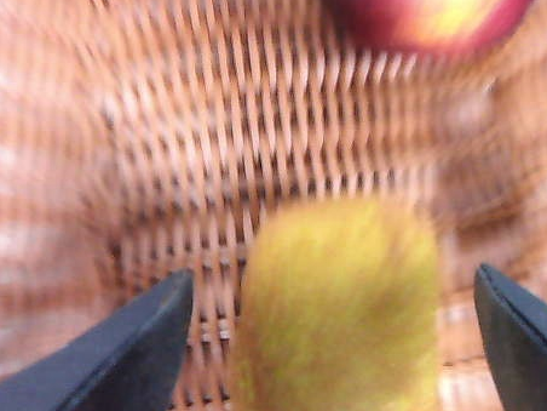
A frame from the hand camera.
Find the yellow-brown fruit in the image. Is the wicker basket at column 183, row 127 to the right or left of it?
Left.
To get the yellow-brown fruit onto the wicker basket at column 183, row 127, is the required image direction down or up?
Up.
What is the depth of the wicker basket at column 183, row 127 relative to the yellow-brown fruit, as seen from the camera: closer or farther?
Farther.
